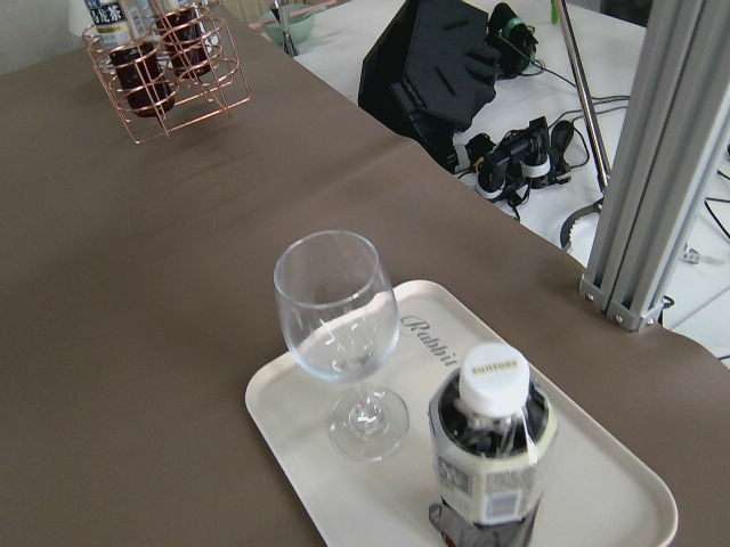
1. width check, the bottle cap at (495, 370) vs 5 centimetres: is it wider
no
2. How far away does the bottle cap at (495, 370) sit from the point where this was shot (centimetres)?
approx. 27.0 centimetres
